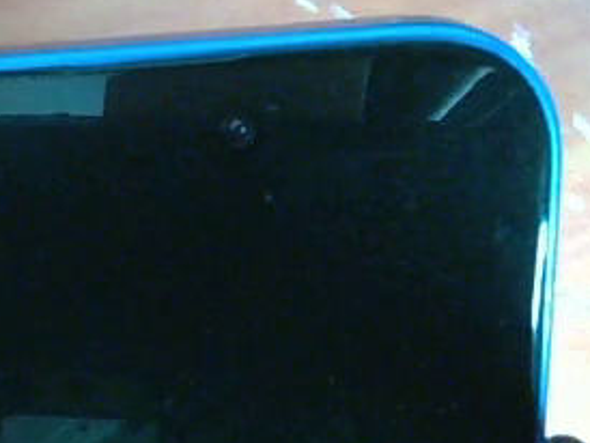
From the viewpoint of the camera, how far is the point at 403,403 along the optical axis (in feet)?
0.282

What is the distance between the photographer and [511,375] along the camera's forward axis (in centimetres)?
8.7

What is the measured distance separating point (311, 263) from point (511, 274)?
0.019m

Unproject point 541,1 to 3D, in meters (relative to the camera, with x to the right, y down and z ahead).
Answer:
(0.049, -0.045, 0.176)

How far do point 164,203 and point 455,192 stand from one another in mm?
26

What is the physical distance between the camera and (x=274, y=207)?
7.8cm

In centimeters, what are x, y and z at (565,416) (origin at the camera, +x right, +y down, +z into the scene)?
(6.4, 4.7, 21.5)

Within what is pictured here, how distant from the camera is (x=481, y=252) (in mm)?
81

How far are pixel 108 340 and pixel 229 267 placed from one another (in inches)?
0.56

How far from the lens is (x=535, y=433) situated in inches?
3.52

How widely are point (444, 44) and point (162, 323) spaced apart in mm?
37

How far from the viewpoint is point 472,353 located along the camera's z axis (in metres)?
0.085

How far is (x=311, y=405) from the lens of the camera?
85 millimetres

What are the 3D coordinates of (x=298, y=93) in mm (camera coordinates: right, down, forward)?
(0, -11, 75)

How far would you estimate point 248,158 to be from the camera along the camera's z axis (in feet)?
0.249

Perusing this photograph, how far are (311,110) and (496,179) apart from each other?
0.018 m

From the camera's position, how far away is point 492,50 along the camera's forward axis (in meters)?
0.075
